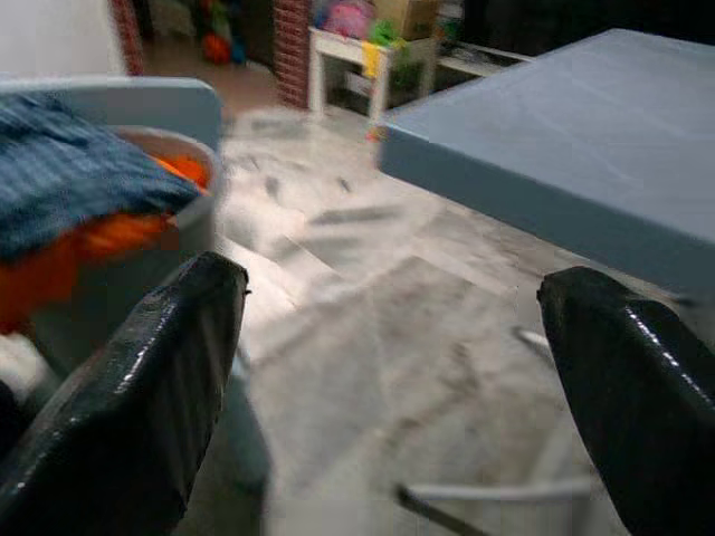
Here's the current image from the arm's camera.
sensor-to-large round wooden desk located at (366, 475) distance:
Not in view.
depth to the spot at pixel (343, 357):
1072 millimeters.
thin pale bar pixel:
(491, 491)
